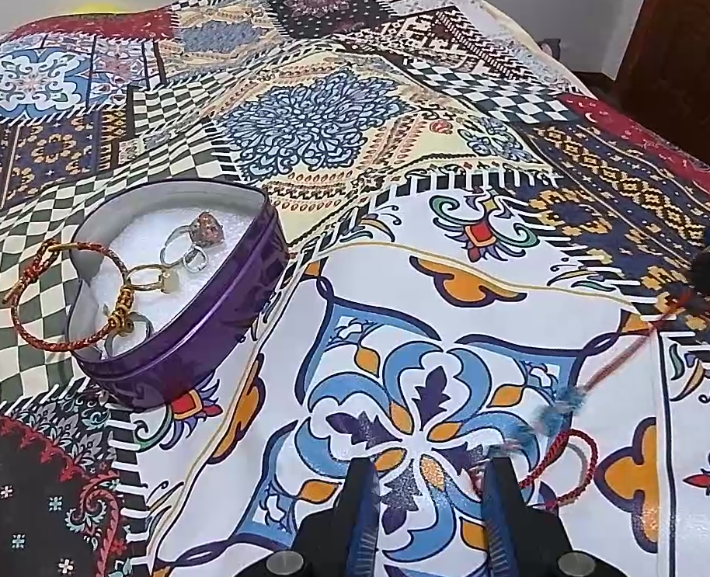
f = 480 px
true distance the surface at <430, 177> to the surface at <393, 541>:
0.160 metres
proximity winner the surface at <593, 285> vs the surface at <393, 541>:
the surface at <393, 541>
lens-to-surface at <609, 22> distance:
1.685 metres
